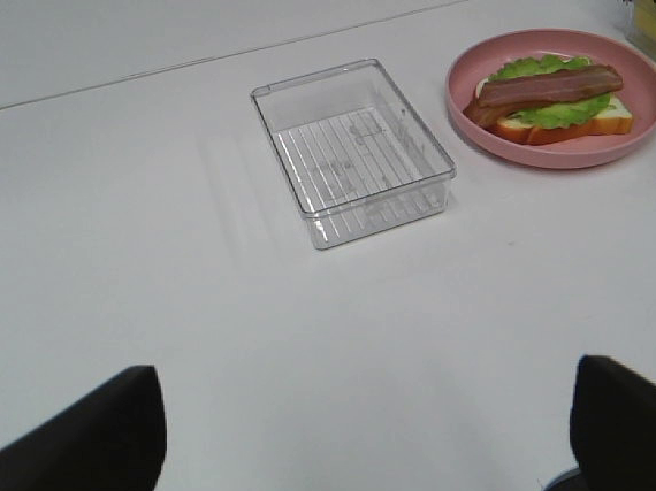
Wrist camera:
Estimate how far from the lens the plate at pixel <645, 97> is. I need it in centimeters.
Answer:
approx. 56 cm
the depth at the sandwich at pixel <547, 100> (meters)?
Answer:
approx. 0.54 m
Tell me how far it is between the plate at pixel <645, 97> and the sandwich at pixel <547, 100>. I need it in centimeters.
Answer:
approx. 10 cm
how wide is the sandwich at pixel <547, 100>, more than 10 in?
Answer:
no
